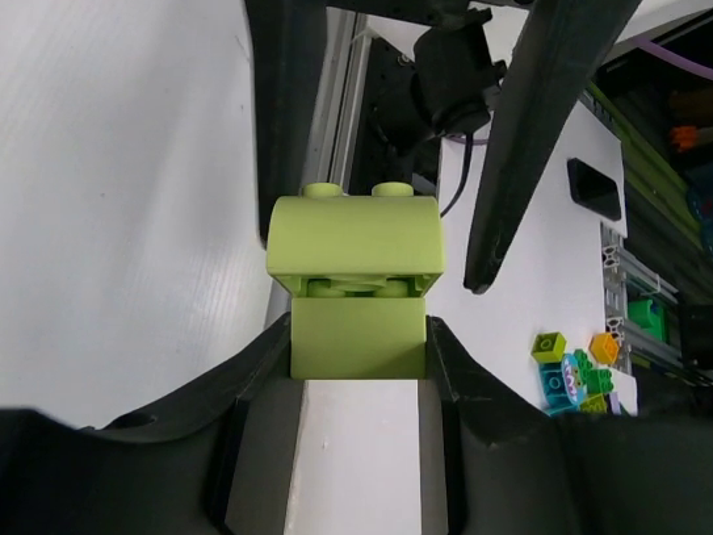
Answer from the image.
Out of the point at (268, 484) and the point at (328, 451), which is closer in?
Of the point at (268, 484) and the point at (328, 451), nearest the camera position is the point at (268, 484).
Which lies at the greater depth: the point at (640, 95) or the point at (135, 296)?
For the point at (640, 95) versus the point at (135, 296), the deeper object is the point at (640, 95).
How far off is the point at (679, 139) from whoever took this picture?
The camera is separated from the point at (679, 139) by 413.0 centimeters.
